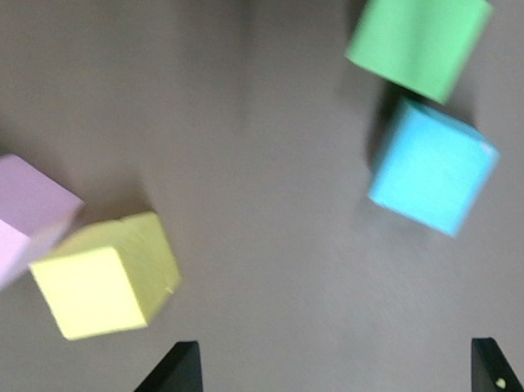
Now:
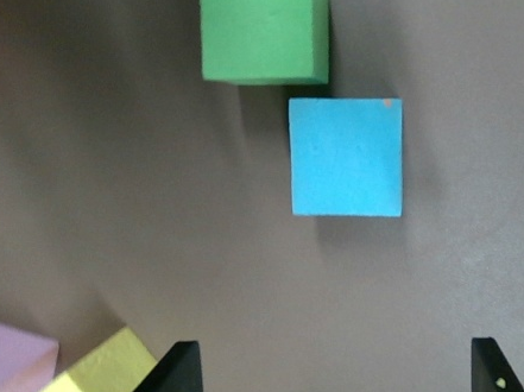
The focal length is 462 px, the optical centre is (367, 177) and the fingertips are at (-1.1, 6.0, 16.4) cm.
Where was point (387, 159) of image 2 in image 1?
[465, 191]
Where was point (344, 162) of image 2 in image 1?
[429, 177]
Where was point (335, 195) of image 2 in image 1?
[410, 197]
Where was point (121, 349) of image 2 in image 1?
[148, 231]
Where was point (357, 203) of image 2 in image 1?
[424, 211]
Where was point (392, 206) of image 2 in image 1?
[451, 226]
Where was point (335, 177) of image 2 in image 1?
[417, 185]
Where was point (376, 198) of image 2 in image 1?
[441, 215]
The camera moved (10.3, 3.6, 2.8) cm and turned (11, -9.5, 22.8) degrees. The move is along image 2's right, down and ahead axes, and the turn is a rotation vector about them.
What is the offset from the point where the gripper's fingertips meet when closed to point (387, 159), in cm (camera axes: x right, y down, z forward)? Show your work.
Same point in image 1: (465, 191)
Lens distortion: small
Corrected for the turn = (465, 191) rotated by (-11, 9.5, -22.8) degrees = (565, 224)
Disparity in x = 565 - 387 = 178 px
Pixels from centre = 565 - 367 = 198 px
Depth = (focal length × move right - pixels from centre × move ahead) / disparity = (462 × 10.3 - 198 × 2.8) / 178 = (4758.6 - 554.4) / 178 = 4204.2 / 178 = 23.6 cm
Right of the camera = (x - centre x) × depth / focal length = (387 - 367) × 23.6 / 462 = 1.0 cm
Down from the camera = (y - centre y) × depth / focal length = (159 - 177) × 23.6 / 462 = -0.9 cm
From the fingertips = (right, down, depth) - fingertips = (1.0, -0.9, 23.6) - (-1.1, 6.0, 16.4) = (2.1, -6.9, 7.2) cm
Between the fingers? no
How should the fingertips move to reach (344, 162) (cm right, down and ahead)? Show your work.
Same point in image 1: (429, 177)
Lens distortion: small
Corrected for the turn = (429, 177) rotated by (-11, 9.5, -22.8) degrees = (522, 225)
Disparity in x = 522 - 344 = 178 px
Pixels from centre = 522 - 367 = 155 px
Depth = (focal length × move right - pixels from centre × move ahead) / disparity = (462 × 10.3 - 155 × 2.8) / 178 = (4758.6 - 434) / 178 = 4324.6 / 178 = 24.3 cm
Right of the camera = (x - centre x) × depth / focal length = (344 - 367) × 24.3 / 462 = -1.2 cm
Down from the camera = (y - centre y) × depth / focal length = (162 - 177) × 24.3 / 462 = -0.8 cm
From the fingertips = (right, down, depth) - fingertips = (-1.2, -0.8, 24.3) - (-1.1, 6.0, 16.4) = (-0.1, -6.8, 7.9) cm
Between the fingers? no
